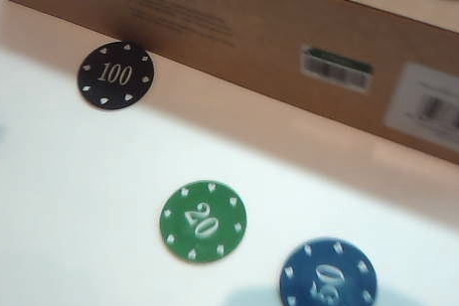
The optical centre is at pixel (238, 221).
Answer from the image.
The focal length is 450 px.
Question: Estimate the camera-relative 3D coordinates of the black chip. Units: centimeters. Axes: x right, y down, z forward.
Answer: (-6.0, -7.3, 22.5)

